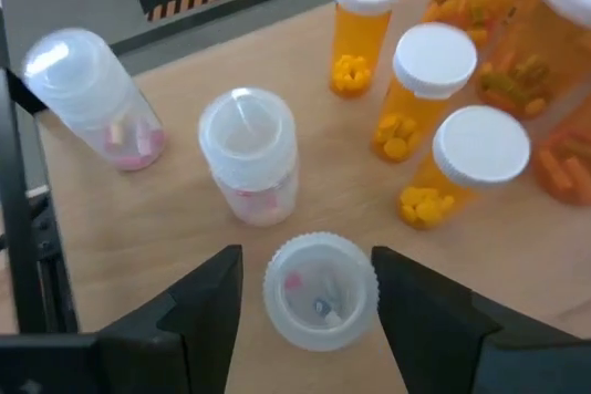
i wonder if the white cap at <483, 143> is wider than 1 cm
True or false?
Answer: true
